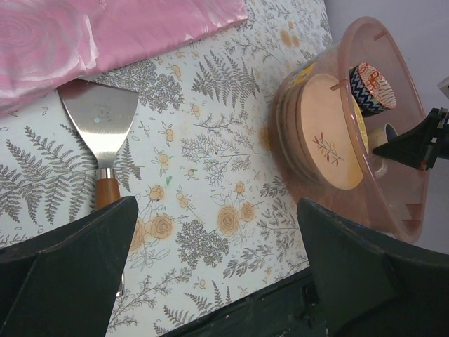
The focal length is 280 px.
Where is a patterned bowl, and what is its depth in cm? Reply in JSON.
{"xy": [373, 93], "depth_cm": 54.2}
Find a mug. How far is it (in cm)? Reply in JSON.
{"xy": [379, 136], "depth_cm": 55.9}
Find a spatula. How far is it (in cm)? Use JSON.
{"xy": [100, 110], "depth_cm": 29.5}
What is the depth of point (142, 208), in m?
0.308
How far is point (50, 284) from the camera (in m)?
0.075
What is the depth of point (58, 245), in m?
0.080
